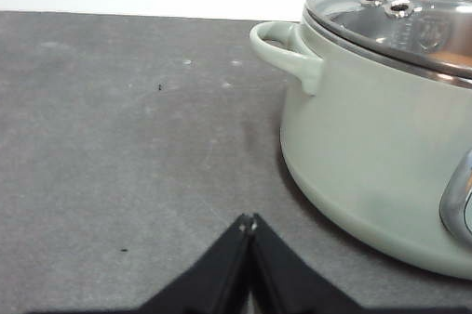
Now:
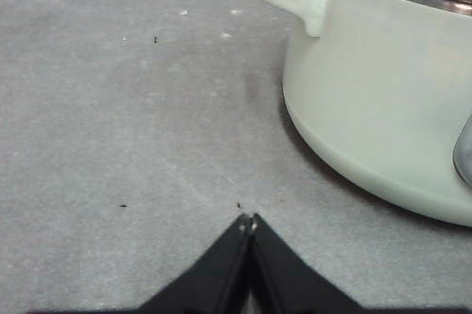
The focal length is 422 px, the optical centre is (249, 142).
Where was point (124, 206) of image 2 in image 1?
[125, 251]
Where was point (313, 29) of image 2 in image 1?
[309, 88]
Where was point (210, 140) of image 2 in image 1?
[210, 186]
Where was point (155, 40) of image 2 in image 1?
[160, 87]
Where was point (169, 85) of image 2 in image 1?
[172, 132]
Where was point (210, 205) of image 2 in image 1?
hidden
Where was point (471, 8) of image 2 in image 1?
[452, 78]
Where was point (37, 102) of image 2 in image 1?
[45, 146]
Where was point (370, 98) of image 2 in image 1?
[362, 153]
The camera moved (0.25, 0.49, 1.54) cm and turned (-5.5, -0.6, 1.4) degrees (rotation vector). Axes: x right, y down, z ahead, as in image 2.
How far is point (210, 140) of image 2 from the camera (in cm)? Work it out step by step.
In image 1: (210, 186)
Lens distortion: small
Corrected for the turn = (210, 186) rotated by (5.5, 0.6, -1.4) degrees = (215, 146)
Shift in y = 146 - 140 = 6 px, too small to triangulate
Depth ≈ 32.5 cm
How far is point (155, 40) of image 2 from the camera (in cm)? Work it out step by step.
In image 1: (160, 87)
Lens distortion: small
Corrected for the turn = (160, 87) rotated by (5.5, 0.6, -1.4) degrees = (161, 48)
Shift in y = 48 - 40 = 8 px, too small to triangulate
Depth ≈ 46.2 cm
